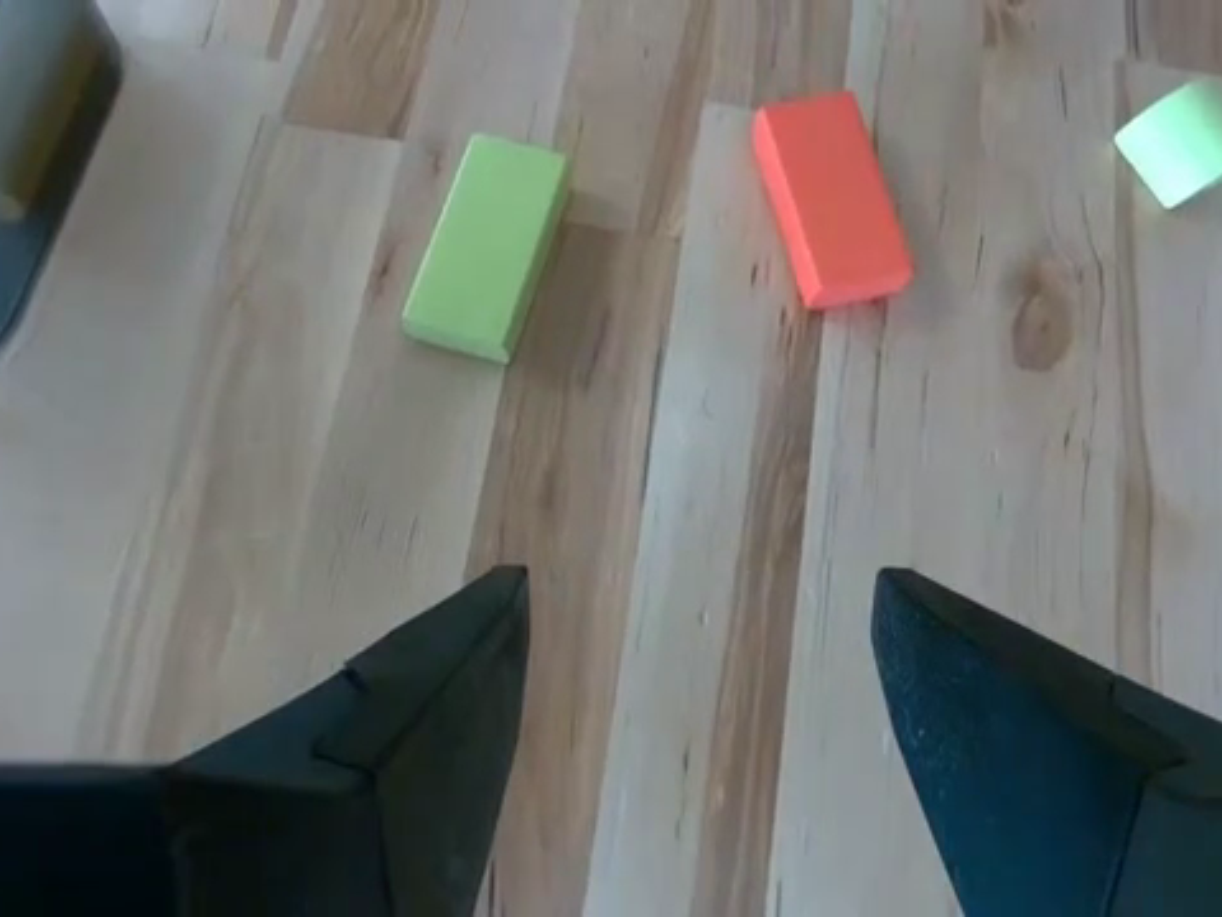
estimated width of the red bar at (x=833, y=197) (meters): 0.032
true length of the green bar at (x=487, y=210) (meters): 0.063
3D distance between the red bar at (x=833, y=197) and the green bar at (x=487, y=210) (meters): 0.097
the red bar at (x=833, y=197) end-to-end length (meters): 0.064
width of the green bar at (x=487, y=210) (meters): 0.031
